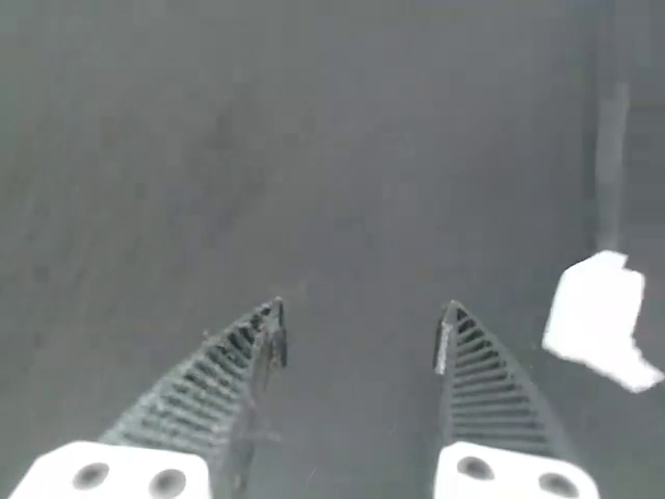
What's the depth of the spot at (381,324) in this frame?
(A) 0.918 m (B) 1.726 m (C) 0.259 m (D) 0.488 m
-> C
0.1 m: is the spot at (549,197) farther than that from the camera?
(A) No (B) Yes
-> B
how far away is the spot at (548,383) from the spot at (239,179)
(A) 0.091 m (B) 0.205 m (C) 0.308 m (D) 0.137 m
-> B
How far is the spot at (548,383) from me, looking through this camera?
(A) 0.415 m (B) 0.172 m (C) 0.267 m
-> C
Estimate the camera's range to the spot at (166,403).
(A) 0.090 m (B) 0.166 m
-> A
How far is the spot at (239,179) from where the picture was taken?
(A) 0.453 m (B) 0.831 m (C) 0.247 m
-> C
